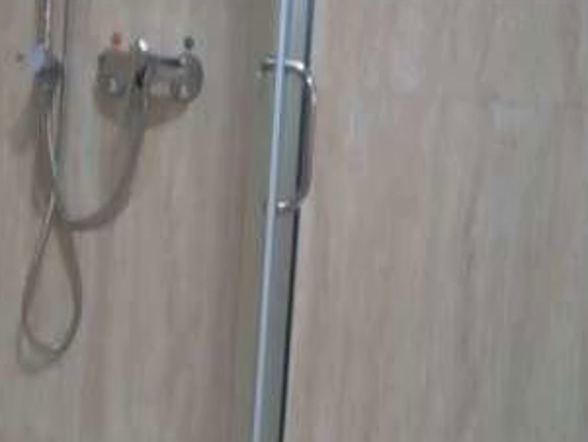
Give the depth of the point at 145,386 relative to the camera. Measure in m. 1.27 meters
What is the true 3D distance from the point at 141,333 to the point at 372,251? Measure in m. 0.49 meters
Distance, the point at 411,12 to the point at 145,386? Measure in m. 0.77 meters
